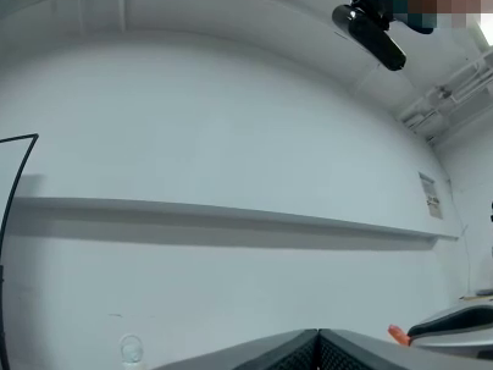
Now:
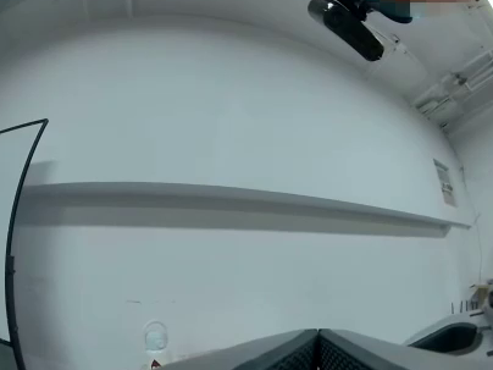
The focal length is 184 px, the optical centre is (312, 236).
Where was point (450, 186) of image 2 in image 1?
[437, 198]
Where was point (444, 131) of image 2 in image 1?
[431, 144]
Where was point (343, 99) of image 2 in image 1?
[326, 115]
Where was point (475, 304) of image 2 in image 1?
hidden
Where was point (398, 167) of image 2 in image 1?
[381, 182]
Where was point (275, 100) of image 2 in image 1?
[256, 118]
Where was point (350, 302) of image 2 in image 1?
[331, 318]
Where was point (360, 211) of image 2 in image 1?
[341, 227]
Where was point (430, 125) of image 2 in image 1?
[416, 138]
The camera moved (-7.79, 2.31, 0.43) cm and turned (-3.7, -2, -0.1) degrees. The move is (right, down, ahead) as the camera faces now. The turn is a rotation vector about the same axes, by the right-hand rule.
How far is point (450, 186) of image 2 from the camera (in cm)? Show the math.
In image 1: (437, 198)
Lens distortion: too large to triangulate
Estimated depth ≈ 174.3 cm
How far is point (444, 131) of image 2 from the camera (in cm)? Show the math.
In image 1: (431, 144)
Lens distortion: too large to triangulate
Estimated depth ≈ 205.3 cm
